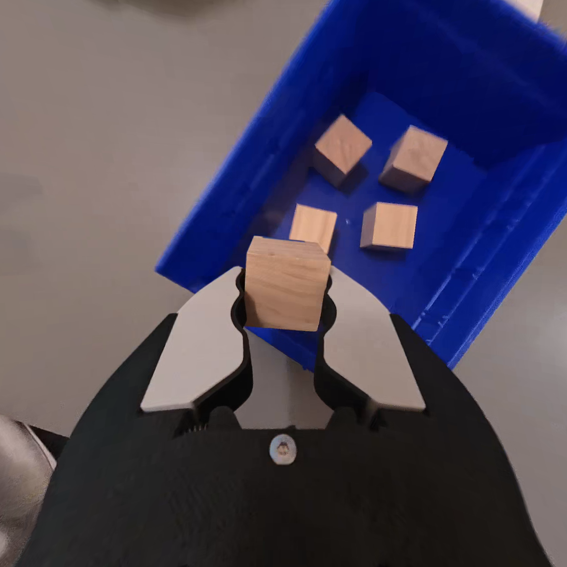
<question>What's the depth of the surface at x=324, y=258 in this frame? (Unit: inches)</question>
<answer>4.4</answer>
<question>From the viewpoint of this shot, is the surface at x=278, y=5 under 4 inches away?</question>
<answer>No.</answer>
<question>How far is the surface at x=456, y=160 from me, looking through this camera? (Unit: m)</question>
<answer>0.258</answer>
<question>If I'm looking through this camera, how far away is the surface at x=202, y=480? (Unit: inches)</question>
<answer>1.8</answer>
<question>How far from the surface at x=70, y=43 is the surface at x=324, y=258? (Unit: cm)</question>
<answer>38.0</answer>
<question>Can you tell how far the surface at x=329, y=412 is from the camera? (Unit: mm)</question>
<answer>277</answer>
